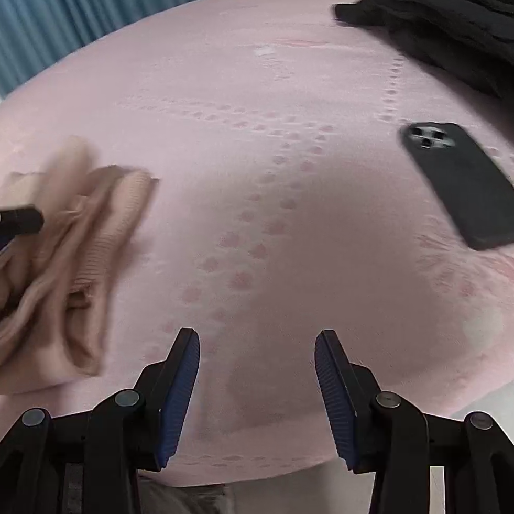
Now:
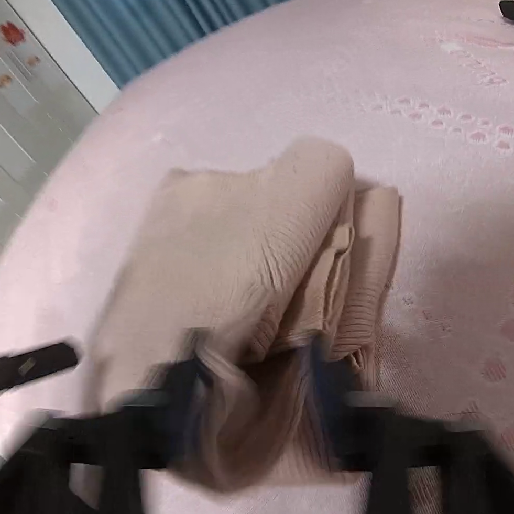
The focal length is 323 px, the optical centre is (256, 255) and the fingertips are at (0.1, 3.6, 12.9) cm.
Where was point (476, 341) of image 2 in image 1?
[181, 275]
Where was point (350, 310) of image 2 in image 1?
[86, 257]
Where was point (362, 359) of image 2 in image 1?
[92, 291]
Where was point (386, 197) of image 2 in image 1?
[134, 178]
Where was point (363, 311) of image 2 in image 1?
[95, 257]
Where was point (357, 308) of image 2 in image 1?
[91, 255]
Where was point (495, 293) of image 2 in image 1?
[205, 239]
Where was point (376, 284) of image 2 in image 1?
[110, 239]
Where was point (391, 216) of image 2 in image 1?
[135, 191]
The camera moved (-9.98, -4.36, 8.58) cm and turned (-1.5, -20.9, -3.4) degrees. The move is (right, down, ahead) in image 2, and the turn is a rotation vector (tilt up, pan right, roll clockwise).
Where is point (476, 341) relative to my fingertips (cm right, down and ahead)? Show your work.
In image 1: (181, 275)
Lens distortion: too large to triangulate
Depth ≈ 15.3 cm
Right of the camera ≈ 13.0 cm
Down from the camera ≈ 5.1 cm
From the fingertips = (right, down, depth) - fingertips = (13.0, 5.1, 15.3) - (0.1, 3.6, 12.9) = (12.9, 1.5, 2.4) cm
Between the fingers? no
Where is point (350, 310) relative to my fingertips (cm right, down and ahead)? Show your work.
In image 1: (86, 257)
Lens distortion: too large to triangulate
Depth ≈ 18.6 cm
Right of the camera ≈ 5.7 cm
Down from the camera ≈ 3.4 cm
From the fingertips = (right, down, depth) - fingertips = (5.7, 3.4, 18.6) - (0.1, 3.6, 12.9) = (5.6, -0.2, 5.7) cm
Between the fingers? no
